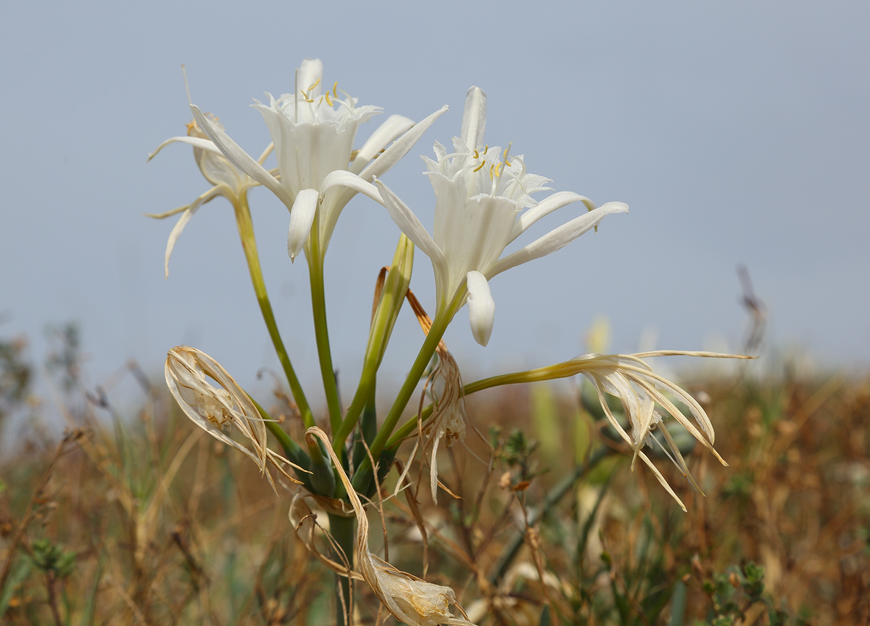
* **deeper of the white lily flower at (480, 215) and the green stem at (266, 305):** The green stem.
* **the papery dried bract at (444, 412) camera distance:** 27.6 cm.
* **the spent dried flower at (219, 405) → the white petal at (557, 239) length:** 12.0 cm.
